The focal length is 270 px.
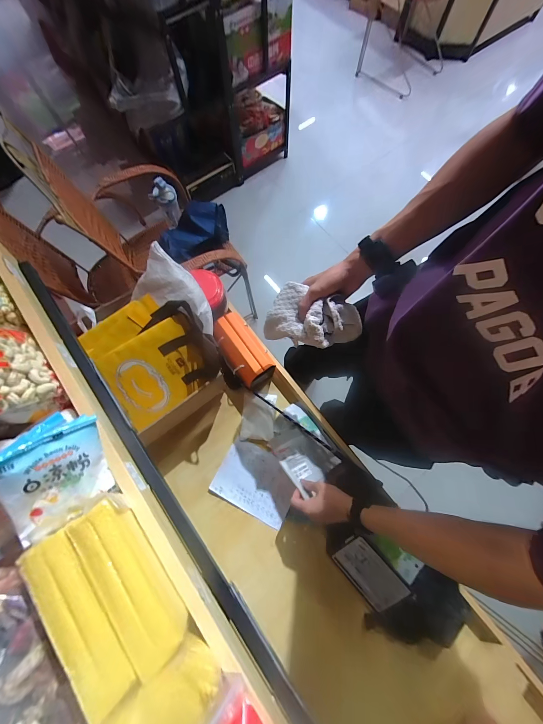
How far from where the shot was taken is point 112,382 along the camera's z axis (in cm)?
55.2

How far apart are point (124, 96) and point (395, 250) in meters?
1.648

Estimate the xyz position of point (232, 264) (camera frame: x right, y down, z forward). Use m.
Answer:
(-0.158, -0.399, 1.091)

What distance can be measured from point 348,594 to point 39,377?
794 mm

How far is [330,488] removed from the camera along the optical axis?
1.836ft

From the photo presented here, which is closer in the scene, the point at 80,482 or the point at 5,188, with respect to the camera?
the point at 80,482

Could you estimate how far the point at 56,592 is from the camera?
0.235 m

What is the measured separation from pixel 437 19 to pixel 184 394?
2703 mm

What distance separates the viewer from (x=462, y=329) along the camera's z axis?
0.297 metres

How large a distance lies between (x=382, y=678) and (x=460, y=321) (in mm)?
793

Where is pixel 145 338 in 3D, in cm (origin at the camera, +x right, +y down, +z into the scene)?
(-26.8, -5.0, 56.9)

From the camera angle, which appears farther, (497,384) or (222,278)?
(222,278)

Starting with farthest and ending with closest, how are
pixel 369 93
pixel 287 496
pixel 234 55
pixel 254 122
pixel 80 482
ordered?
pixel 369 93 > pixel 254 122 > pixel 234 55 > pixel 287 496 > pixel 80 482

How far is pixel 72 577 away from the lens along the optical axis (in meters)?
0.241

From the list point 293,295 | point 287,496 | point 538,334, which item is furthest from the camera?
point 287,496

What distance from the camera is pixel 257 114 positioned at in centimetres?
171.2

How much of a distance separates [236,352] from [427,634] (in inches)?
31.90

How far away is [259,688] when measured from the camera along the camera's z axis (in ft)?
0.889

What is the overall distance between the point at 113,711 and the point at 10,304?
1.517 feet

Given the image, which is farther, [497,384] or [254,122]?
[254,122]

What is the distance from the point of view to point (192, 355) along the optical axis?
0.626 m

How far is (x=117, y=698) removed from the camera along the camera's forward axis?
213mm

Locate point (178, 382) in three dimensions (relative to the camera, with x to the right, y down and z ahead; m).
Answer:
(-0.219, 0.049, 0.630)
